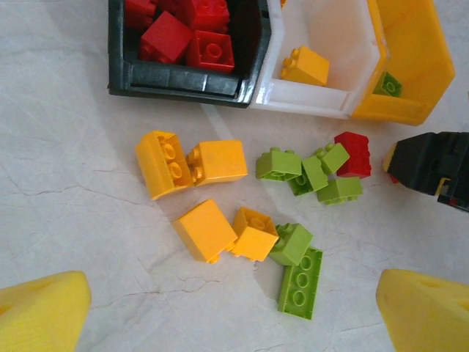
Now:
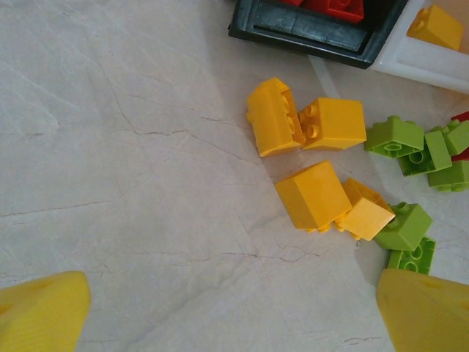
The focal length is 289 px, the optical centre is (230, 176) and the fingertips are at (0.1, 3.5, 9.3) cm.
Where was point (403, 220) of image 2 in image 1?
[287, 240]
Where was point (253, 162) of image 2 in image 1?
[149, 205]
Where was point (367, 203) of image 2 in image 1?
[252, 230]
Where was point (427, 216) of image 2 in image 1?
[307, 233]
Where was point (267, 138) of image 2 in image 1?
[153, 185]
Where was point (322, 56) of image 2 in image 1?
[203, 102]
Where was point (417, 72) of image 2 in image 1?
[292, 107]
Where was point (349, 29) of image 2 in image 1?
[222, 78]
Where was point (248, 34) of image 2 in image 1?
[127, 92]
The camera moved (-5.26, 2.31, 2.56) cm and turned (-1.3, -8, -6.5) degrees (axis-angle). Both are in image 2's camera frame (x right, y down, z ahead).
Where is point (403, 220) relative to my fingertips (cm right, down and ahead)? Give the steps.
Match in image 1: (287, 240)
Lens distortion: small
With the camera's turn undone = (287, 240) rotated by (1.3, 8, 6.5) degrees = (322, 244)
Shift in x = 322 - 403 = -81 px
Pixels from centre = 322 - 230 = 92 px
Depth = (focal length * move right - pixels from centre * move ahead) / shift = (289 * (-5.26) - 92 * 2.56) / (-81) = (-1520.14 - 235.52) / (-81) = -1755.66 / (-81) = 21.7 cm
Right of the camera: about 13.2 cm
Down from the camera: about 3.3 cm
From the fingertips = (right, down, depth) - fingertips = (13.2, 3.3, 21.7) - (0.1, 3.5, 9.3) = (13.1, -0.2, 12.4) cm
Between the fingers? no
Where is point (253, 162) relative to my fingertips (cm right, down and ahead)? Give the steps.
Match in image 1: (149, 205)
Lens distortion: small
With the camera's turn undone = (149, 205) rotated by (1.3, 8, 6.5) degrees = (189, 191)
Shift in x = 189 - 253 = -64 px
Pixels from centre = 189 - 230 = -41 px
Depth = (focal length * move right - pixels from centre * move ahead) / shift = (289 * (-5.26) - (-41) * 2.56) / (-64) = (-1520.14 - (-104.96)) / (-64) = -1415.18 / (-64) = 22.1 cm
Right of the camera = (x - centre x) * depth / focal length = (253 - 230) * 22.1 / 289 = 1.8 cm
Down from the camera = (y - centre y) * depth / focal length = (162 - 176) * 22.1 / 289 = -1.1 cm
From the fingertips = (right, down, depth) - fingertips = (1.8, -1.1, 22.1) - (0.1, 3.5, 9.3) = (1.7, -4.6, 12.8) cm
Between the fingers? no
